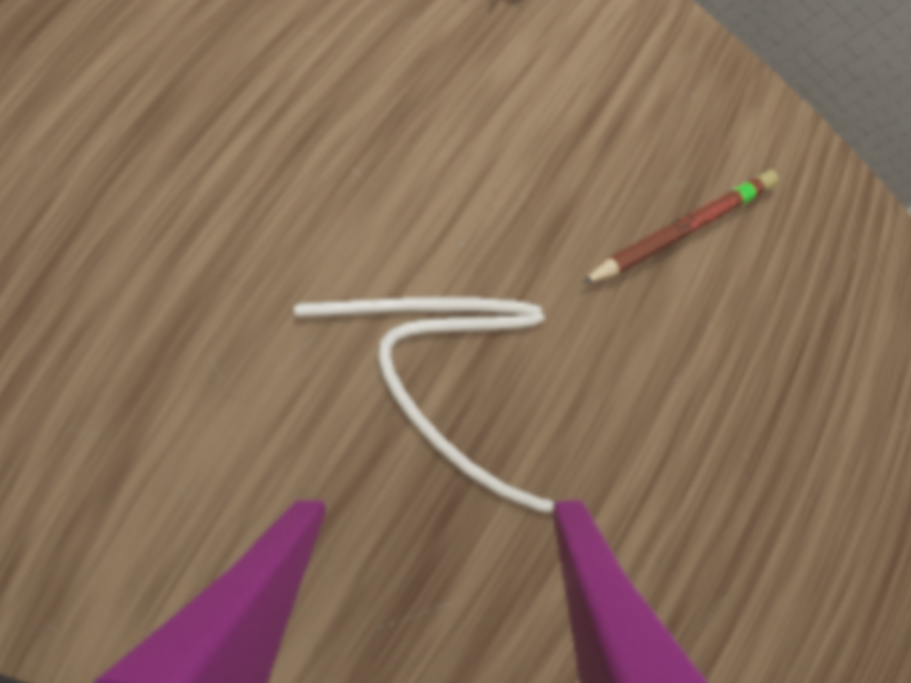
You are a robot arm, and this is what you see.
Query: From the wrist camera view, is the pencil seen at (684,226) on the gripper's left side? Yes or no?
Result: No.
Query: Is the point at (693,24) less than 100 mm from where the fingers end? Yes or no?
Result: No.
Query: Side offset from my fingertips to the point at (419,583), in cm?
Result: 1.3 cm to the left or so.
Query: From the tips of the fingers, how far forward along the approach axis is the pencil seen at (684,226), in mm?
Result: Roughly 156 mm ahead of the tips.
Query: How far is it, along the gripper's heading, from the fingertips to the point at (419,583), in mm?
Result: About 81 mm, forward only.
